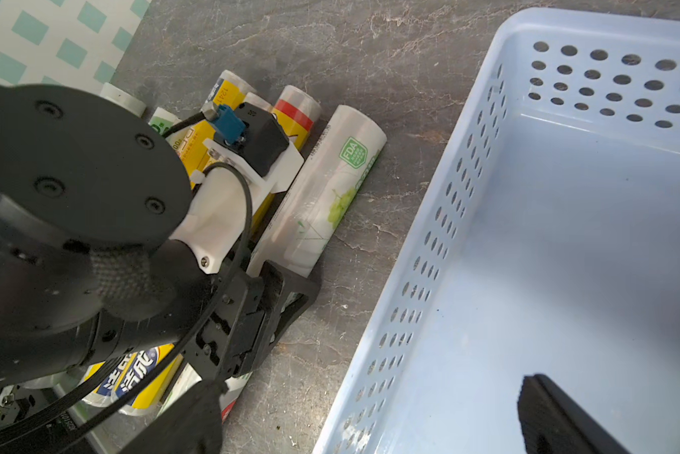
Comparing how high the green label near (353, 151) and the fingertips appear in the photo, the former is higher.
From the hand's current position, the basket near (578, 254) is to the right.
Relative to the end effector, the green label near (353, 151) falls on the left.
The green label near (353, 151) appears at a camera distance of 28 cm.
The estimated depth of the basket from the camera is 22 cm.
